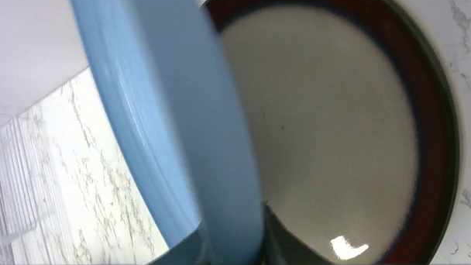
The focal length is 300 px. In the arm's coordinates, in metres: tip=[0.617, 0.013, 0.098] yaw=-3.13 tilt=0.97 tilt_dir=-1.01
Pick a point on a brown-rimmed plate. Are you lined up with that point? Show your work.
Brown-rimmed plate: at (333, 137)
Spot straight below the gripper: (300, 193)
Error right in the picture ≈ 0.020 m
Error up in the picture ≈ 0.037 m
Picture right, in the arm's axes = (cos(yaw), sin(yaw)) = (cos(-3.13), sin(-3.13)) = (-1.000, -0.012)
Picture up, in the arm's axes = (-sin(yaw), cos(yaw)) = (0.012, -1.000)
Move = error right × picture right + error up × picture up = 0.020 × (-1.000, -0.012) + 0.037 × (0.012, -1.000) = (-0.020, -0.037) m
New position = tip + move = (0.617, 0.013) + (-0.020, -0.037) = (0.597, -0.024) m
Distance to move = √((-0.020)² + (-0.037)²) = 0.042 m
Lined up (within 0.02 m)? 0.042 ≥ 0.02, so no
